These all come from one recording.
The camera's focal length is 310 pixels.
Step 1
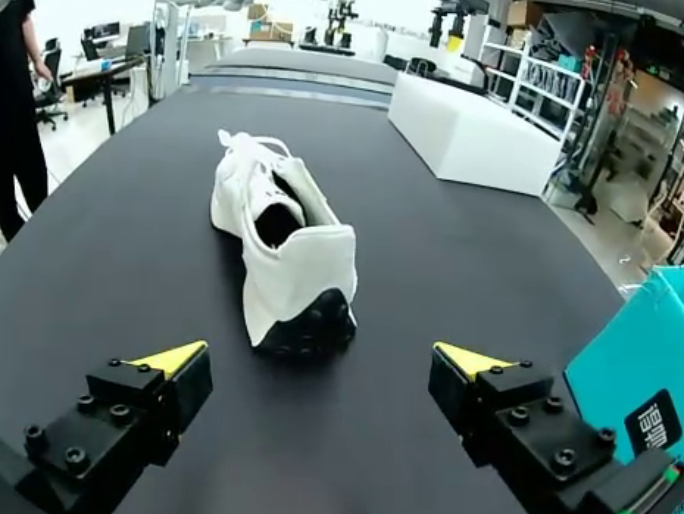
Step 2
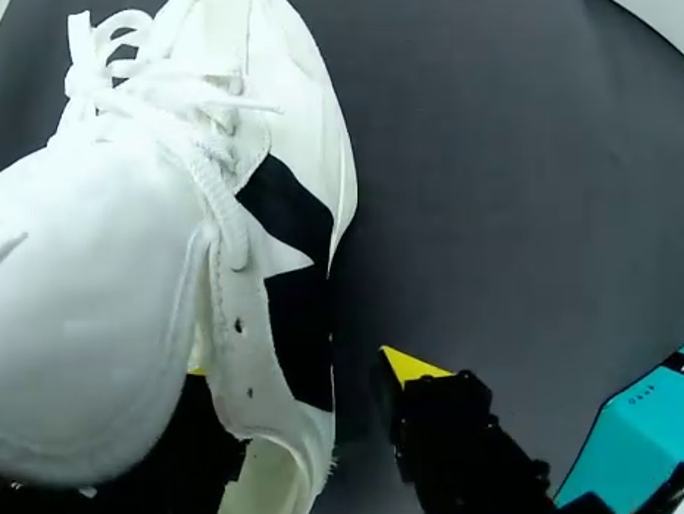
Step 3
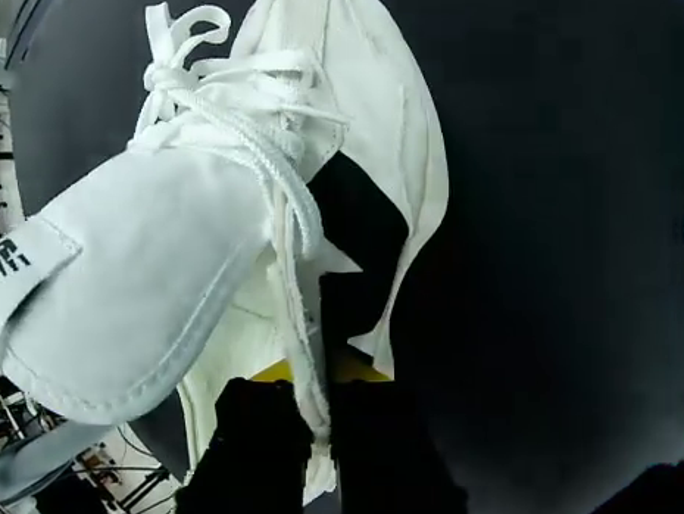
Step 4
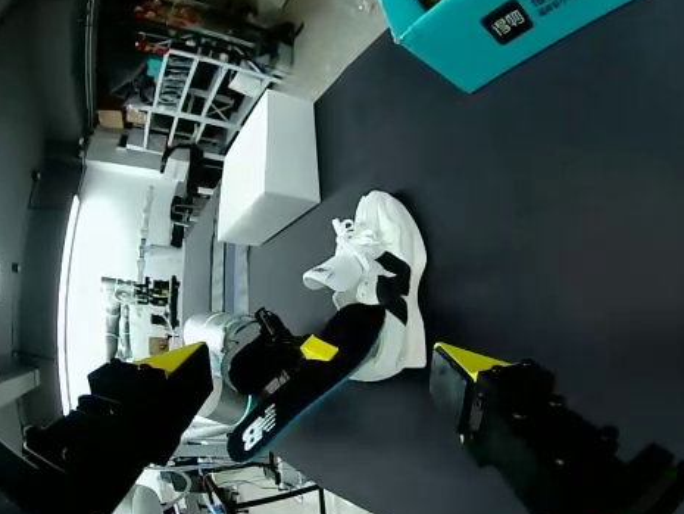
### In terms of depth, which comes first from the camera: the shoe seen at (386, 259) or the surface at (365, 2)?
the shoe seen at (386, 259)

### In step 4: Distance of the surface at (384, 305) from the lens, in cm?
~41.0 centimeters

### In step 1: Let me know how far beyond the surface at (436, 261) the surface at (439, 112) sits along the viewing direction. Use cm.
~16.5 centimeters

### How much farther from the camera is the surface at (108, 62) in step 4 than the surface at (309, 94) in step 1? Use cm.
127.9 centimeters

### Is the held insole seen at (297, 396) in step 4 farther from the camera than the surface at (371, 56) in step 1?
no

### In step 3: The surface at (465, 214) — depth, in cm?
~18.8 centimeters

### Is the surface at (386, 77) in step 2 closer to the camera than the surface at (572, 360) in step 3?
yes

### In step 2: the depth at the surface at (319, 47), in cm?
~14.9 centimeters

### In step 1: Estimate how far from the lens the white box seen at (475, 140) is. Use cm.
~51.1 centimeters

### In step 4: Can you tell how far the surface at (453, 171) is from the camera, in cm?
~41.5 centimeters

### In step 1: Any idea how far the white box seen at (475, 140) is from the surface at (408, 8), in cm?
~433.8 centimeters

